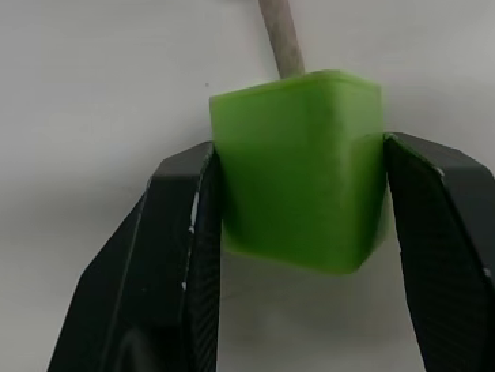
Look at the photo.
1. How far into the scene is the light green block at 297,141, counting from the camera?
About 8.4 centimetres.
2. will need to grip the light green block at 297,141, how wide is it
About 2.8 centimetres.
